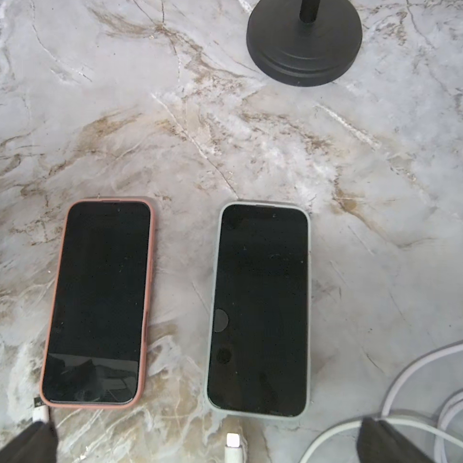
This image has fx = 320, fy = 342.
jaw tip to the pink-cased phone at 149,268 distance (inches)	7
